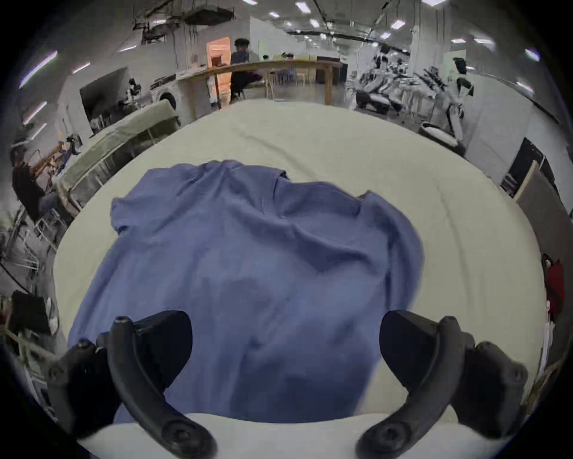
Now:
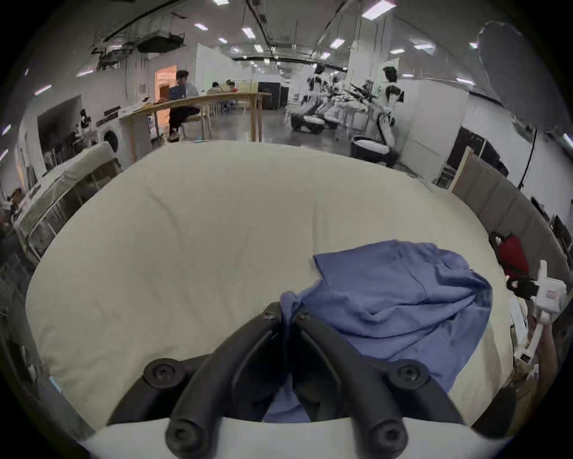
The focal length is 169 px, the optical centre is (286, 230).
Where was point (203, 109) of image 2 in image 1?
[266, 77]
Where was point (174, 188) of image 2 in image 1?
[281, 133]
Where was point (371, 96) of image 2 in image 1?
[443, 85]
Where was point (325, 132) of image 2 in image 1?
[390, 113]
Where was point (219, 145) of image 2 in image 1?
[309, 105]
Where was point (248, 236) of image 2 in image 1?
[397, 195]
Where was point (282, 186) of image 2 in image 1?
[401, 155]
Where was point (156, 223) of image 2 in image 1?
[275, 164]
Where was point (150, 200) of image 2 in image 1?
[253, 141]
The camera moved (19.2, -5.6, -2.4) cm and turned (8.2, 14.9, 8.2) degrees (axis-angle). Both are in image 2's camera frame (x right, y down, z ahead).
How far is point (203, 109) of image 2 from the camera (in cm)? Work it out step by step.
In image 1: (266, 77)
Lens distortion: too large to triangulate
Depth ≈ 205.4 cm
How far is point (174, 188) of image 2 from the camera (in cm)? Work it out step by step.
In image 1: (281, 133)
Lens distortion: too large to triangulate
Depth ≈ 43.8 cm
